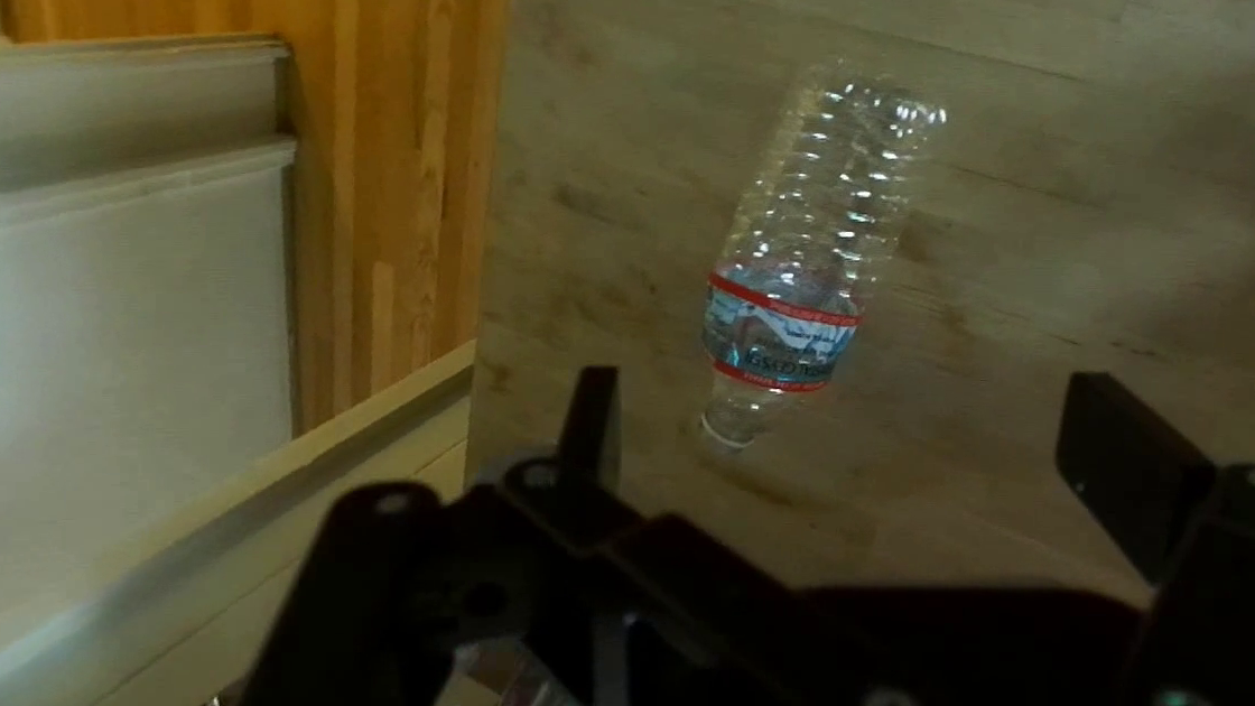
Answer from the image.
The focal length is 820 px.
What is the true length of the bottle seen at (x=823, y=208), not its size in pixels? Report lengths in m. Best guess, 0.184 m.
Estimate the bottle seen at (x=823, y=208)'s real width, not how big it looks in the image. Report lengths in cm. Around 6.5 cm, I'd say.
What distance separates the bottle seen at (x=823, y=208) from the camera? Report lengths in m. That's 0.345 m.
